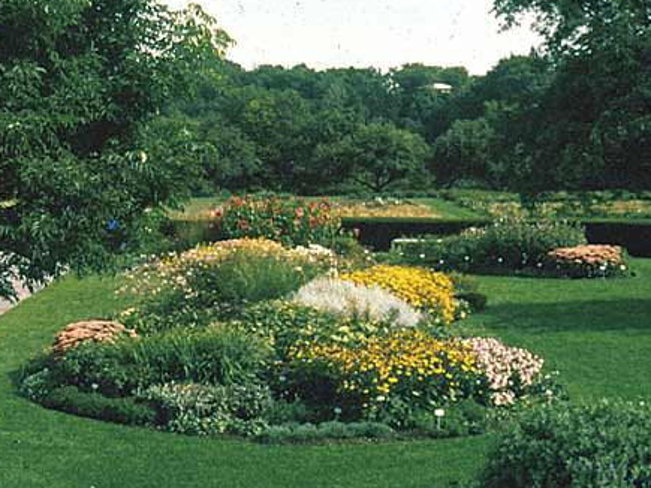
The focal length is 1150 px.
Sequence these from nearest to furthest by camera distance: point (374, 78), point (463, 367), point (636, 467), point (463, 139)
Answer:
point (636, 467), point (463, 367), point (463, 139), point (374, 78)

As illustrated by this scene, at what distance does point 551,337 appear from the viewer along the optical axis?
1285 cm

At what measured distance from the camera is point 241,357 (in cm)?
977

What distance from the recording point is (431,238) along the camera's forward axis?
22.0 metres

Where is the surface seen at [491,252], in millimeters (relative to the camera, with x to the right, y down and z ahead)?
(2903, 144, 20115)

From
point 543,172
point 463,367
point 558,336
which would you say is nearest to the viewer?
point 463,367

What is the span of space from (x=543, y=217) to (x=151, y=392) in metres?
17.4

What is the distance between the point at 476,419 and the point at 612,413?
117 inches

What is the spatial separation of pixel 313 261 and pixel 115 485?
717 cm

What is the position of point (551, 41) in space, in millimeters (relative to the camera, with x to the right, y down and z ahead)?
(3476, -3119, 17737)

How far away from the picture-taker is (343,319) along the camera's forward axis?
10.8 meters

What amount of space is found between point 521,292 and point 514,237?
301 cm

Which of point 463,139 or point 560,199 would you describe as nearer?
point 560,199

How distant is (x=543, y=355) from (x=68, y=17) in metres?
6.88

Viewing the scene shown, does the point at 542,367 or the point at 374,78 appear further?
the point at 374,78

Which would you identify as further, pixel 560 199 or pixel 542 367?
pixel 560 199

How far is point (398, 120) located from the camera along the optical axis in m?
62.9

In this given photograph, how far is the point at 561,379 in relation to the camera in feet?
34.7

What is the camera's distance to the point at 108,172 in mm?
6648

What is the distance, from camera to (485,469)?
5.98 metres

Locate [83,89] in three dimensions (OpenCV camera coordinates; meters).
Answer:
(-1.38, -0.88, 6.53)

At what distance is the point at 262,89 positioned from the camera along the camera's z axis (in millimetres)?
55548

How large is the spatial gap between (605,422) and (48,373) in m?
6.06
